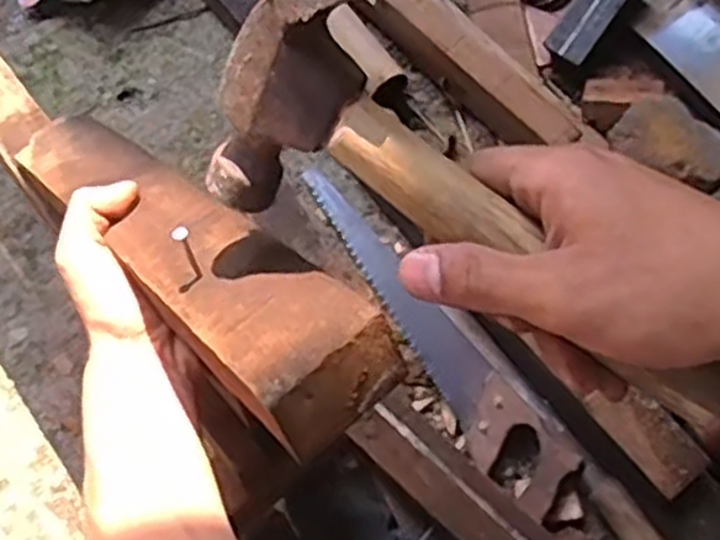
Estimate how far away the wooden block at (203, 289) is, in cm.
46.3
